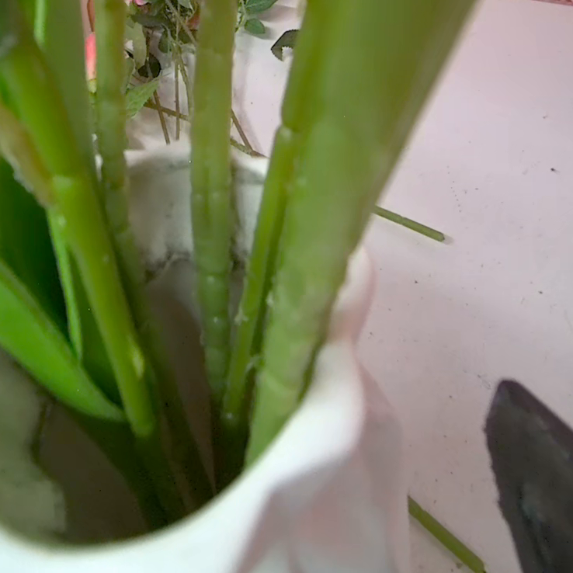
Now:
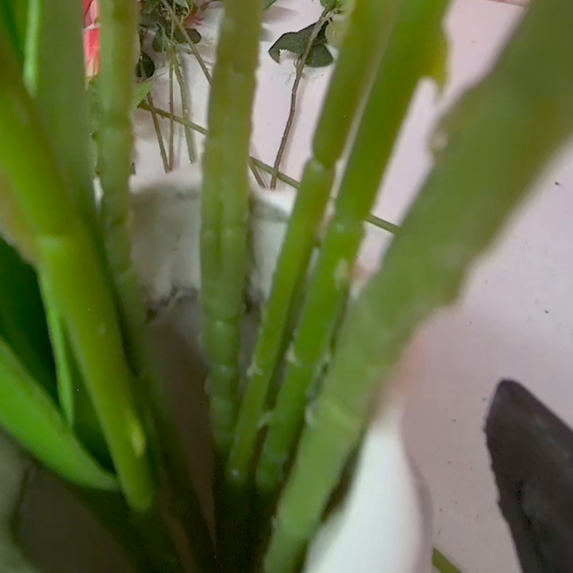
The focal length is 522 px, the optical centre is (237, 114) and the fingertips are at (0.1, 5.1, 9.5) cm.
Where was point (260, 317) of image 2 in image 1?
[245, 271]
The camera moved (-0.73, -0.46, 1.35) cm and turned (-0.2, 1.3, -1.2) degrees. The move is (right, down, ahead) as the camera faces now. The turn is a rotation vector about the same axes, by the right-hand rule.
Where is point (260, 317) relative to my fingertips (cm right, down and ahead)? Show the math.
Same point in image 1: (245, 271)
Lens distortion: small
Without the rotation = (245, 271) rotated by (0.2, -1.3, 1.2) degrees = (230, 269)
Disparity in y = 269 - 317 = -48 px
Pixels from centre = 269 - 114 = 155 px
Depth = (focal length * move down - pixels from centre * move ahead) / disparity = (522 * (-0.46) - 155 * 1.35) / (-48) = (-240.12 - 209.25) / (-48) = -449.37 / (-48) = 9.4 cm
Right of the camera ~ 0.4 cm
Down from the camera ~ 3.4 cm
Offset = (right, down, depth) - fingertips = (0.4, 3.4, 9.4) - (0.1, 5.1, 9.5) = (0.3, -1.7, -0.1) cm
Between the fingers? maybe
